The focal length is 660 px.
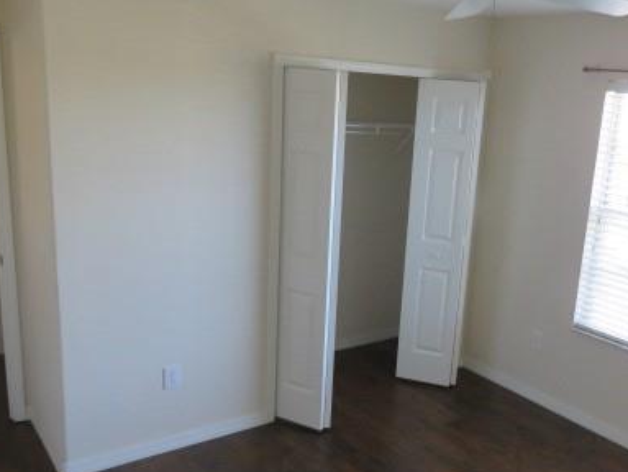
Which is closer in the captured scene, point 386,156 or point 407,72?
point 407,72

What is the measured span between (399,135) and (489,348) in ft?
5.72

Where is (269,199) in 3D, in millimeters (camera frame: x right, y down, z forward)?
(-236, -203, 3748)

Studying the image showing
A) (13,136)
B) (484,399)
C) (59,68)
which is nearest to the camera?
(59,68)

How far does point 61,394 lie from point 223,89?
1706 millimetres

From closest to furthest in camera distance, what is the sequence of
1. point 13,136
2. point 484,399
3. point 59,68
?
1. point 59,68
2. point 13,136
3. point 484,399

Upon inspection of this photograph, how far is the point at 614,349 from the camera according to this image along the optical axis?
380cm

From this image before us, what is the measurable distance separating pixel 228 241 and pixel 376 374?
5.62 ft

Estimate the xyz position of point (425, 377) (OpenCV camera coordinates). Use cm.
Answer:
(79, 100, 459)

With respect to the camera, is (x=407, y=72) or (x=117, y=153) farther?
(x=407, y=72)

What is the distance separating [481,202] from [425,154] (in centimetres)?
61

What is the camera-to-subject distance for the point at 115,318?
343 cm

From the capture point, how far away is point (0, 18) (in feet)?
11.6

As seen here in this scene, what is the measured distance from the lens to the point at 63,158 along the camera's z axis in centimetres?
313

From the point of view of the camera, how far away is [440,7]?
394 centimetres

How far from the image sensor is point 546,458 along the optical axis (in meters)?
3.66

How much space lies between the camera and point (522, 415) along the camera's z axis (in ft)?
13.6

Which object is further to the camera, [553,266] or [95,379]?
[553,266]

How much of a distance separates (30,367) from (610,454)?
337cm

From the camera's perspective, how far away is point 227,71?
347 centimetres

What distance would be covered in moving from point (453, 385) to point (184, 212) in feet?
7.49

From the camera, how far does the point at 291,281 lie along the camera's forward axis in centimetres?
383

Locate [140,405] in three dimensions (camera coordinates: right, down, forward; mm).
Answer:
(-903, 897, 3603)
